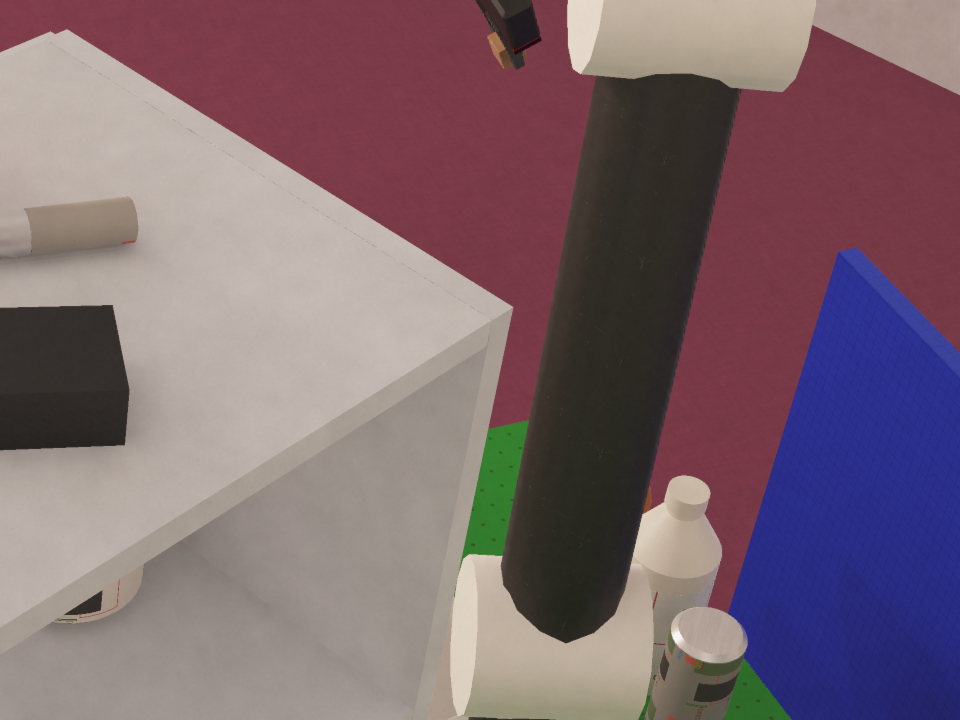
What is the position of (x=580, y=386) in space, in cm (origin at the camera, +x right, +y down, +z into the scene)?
(5.8, 1.5, 140.3)

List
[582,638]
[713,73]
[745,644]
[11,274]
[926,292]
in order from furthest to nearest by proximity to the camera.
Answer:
[926,292], [745,644], [582,638], [713,73], [11,274]

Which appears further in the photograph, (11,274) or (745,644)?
(745,644)

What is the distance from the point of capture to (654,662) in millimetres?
1742

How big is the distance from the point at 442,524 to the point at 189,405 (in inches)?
6.85

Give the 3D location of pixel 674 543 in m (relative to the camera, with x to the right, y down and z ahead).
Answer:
(0.136, 0.129, 1.688)

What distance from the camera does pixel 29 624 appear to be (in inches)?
31.15

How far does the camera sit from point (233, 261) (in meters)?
0.951

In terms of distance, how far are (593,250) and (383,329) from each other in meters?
0.440

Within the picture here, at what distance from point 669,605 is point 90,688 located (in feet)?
2.336

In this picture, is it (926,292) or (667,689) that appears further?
(926,292)

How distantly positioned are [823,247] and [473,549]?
189.9cm

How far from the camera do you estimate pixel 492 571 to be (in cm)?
152.0

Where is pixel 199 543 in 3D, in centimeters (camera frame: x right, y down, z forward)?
(-13.2, 8.7, 113.8)

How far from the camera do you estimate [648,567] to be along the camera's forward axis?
66.67 inches

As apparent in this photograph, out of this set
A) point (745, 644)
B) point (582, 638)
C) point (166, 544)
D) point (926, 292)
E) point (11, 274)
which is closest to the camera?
point (166, 544)

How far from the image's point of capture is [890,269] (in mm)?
3636

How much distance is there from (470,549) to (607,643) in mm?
361

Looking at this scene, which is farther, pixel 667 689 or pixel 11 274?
pixel 667 689

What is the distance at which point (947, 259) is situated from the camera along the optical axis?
368.2 centimetres

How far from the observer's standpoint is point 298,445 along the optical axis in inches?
34.42

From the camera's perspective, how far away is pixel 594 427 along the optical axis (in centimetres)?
141.4

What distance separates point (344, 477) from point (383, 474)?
0.025 m
